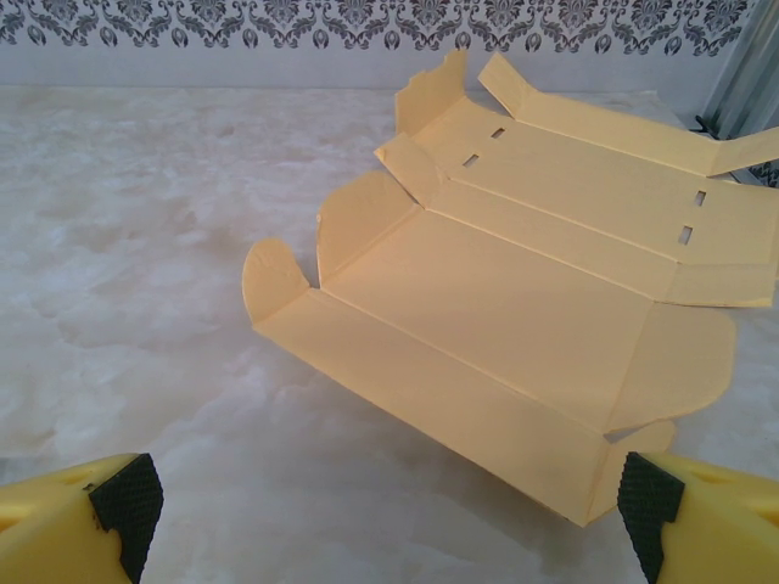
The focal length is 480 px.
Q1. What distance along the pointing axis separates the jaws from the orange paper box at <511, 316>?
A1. around 14.0 cm

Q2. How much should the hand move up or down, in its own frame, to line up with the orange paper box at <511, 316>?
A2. down: 3.9 cm

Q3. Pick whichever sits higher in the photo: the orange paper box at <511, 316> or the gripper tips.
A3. the orange paper box at <511, 316>

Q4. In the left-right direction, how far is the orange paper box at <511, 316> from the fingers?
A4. right: 6.0 cm

